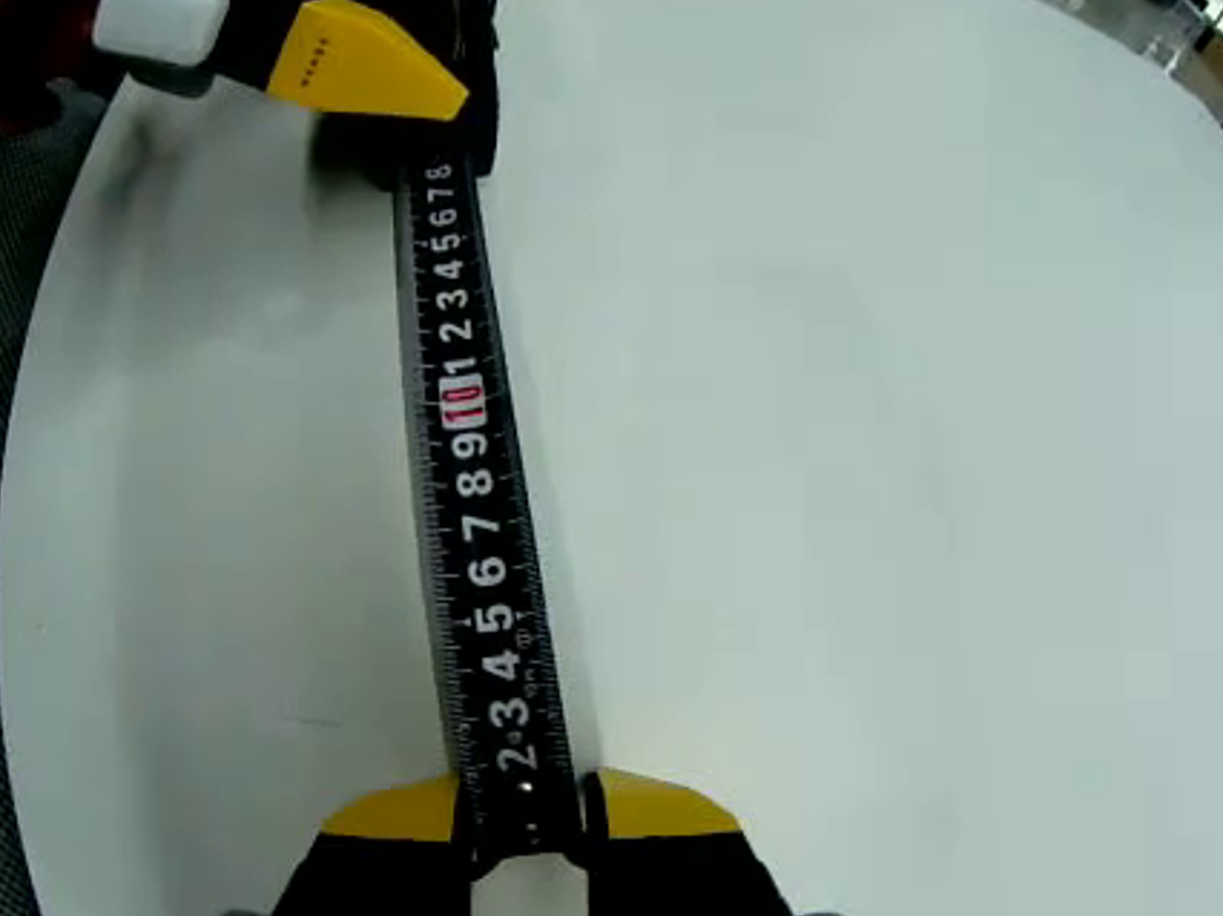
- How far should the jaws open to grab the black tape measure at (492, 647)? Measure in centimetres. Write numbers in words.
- Two centimetres.
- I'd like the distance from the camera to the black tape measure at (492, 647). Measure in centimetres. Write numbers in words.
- Twelve centimetres.
